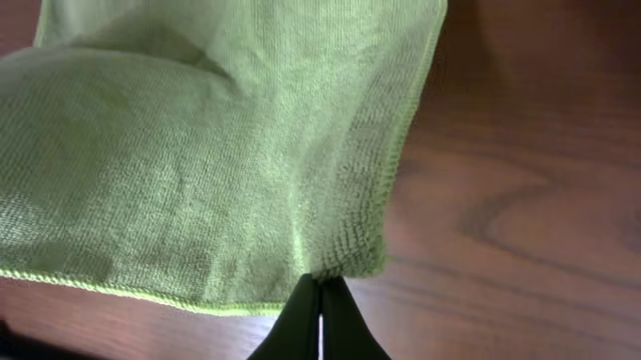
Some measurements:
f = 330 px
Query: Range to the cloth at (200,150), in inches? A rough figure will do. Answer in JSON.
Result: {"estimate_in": 8}
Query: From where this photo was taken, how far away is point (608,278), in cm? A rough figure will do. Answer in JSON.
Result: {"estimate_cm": 20}
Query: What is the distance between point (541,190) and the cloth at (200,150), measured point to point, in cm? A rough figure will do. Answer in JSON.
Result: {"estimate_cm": 21}
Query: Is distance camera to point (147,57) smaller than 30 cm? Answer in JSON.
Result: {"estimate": true}
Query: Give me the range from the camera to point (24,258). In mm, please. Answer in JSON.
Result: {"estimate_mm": 150}
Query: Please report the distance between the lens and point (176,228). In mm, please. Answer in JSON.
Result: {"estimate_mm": 183}
